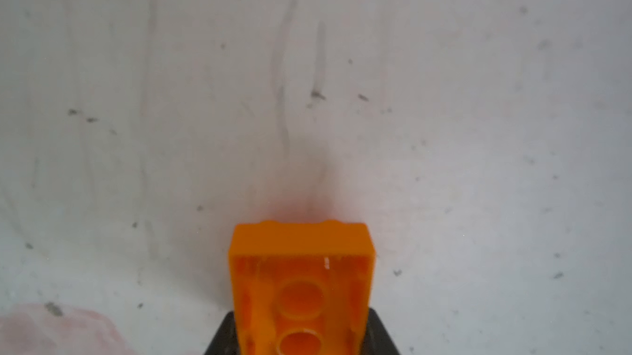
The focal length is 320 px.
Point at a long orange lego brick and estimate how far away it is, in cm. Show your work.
Pixel: (300, 325)
Edges: (236, 325), (366, 323)
Size in the image = sqrt((366 - 236)^2 + (325 - 323)^2) = 130 px
Real size ≈ 3.0 cm
Distance = focal length * real size / size in the image = 320 * 3.0 / 130 = 7.4 cm
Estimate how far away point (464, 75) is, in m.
0.07
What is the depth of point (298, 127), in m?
0.07
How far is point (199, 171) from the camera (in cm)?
7.9
